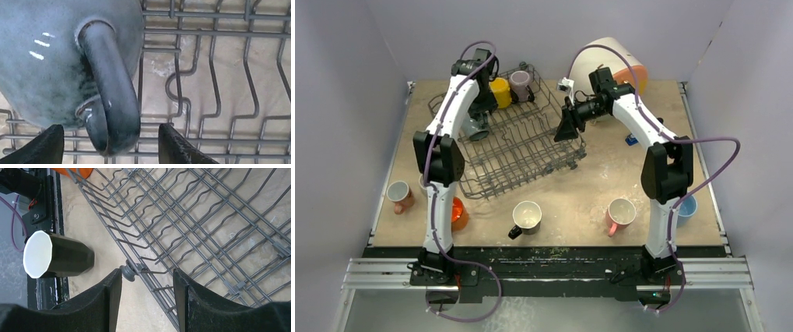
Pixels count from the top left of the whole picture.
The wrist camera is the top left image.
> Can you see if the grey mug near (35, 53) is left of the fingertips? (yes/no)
yes
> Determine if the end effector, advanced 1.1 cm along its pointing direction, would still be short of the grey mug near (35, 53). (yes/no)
yes
